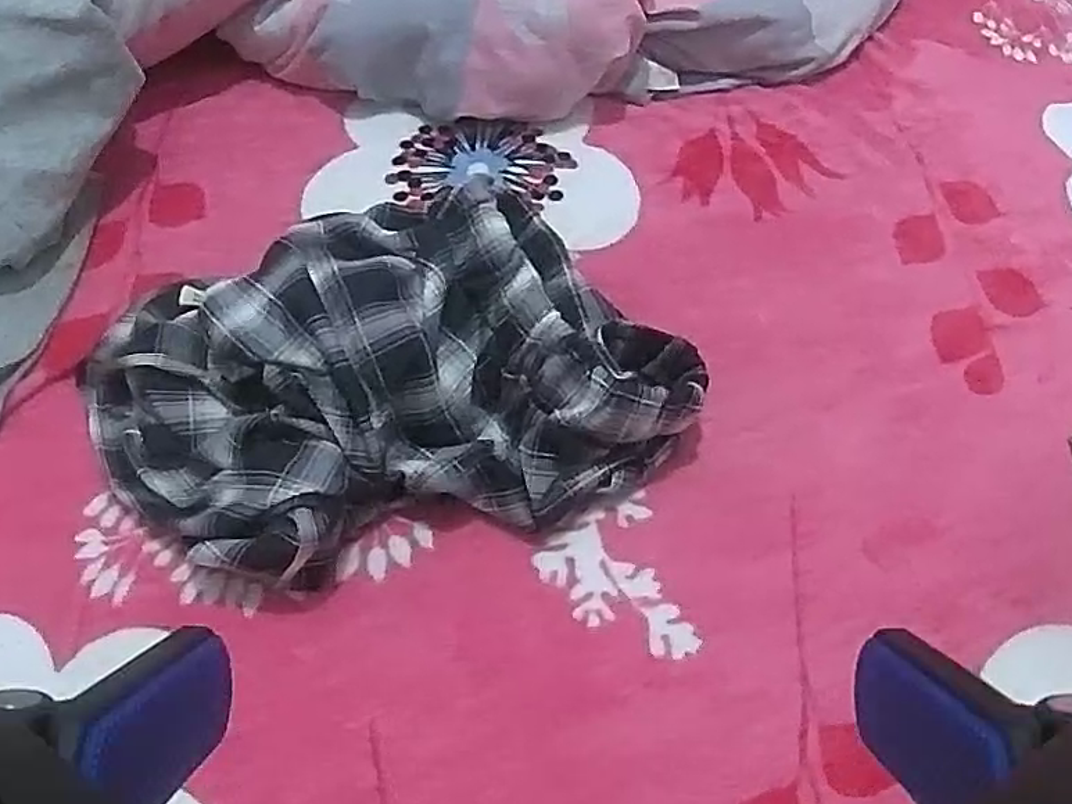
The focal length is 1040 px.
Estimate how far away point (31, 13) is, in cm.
62.2
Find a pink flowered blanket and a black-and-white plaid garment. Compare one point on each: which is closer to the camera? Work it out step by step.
Pink flowered blanket: at (940, 258), depth ≈ 73.5 cm
Black-and-white plaid garment: at (394, 352), depth ≈ 57.4 cm
Comparison: 57.4 < 73.5
Closer: black-and-white plaid garment
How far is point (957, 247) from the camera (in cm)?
73.9
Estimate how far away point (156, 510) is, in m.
0.58
